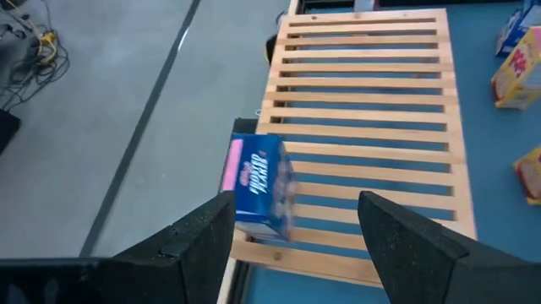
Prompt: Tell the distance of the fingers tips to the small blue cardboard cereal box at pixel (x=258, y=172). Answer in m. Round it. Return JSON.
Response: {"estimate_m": 0.10}

